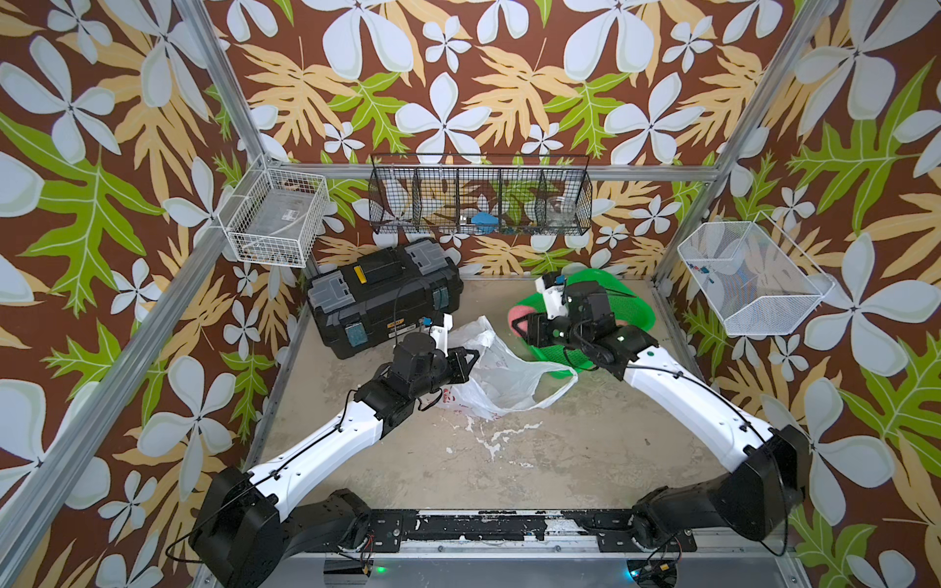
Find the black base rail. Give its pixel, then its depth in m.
(609, 531), 0.757 m
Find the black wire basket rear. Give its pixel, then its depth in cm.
(426, 194), 99.9 cm
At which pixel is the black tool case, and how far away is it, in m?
(356, 308), 0.920 m
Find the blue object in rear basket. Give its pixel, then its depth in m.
(485, 222), 0.961 m
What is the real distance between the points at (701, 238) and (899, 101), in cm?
51.2
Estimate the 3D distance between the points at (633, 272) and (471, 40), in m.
0.89
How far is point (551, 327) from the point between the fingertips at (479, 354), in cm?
17.2
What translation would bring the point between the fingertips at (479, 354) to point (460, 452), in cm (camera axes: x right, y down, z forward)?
-4.3, 24.7, 8.8
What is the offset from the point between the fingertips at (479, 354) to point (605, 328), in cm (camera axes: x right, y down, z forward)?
21.0, -6.3, -16.8
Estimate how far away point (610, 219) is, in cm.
109.2
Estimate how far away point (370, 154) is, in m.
0.92
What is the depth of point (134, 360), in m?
0.55
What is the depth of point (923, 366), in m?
0.52
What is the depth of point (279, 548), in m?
0.43
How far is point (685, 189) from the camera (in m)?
1.02
